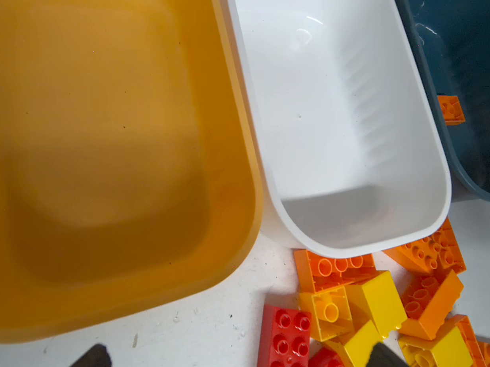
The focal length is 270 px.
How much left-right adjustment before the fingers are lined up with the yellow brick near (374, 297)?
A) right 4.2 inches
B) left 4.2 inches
A)
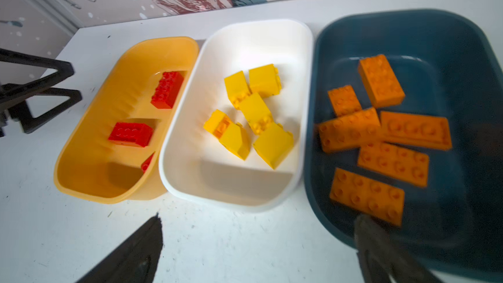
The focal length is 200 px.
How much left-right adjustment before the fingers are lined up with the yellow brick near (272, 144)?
right 0.6 inches
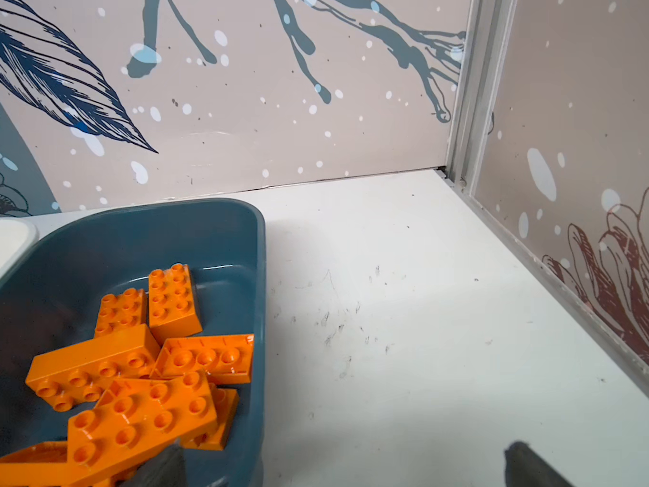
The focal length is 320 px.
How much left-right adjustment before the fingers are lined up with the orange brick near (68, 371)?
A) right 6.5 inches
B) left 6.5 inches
B)
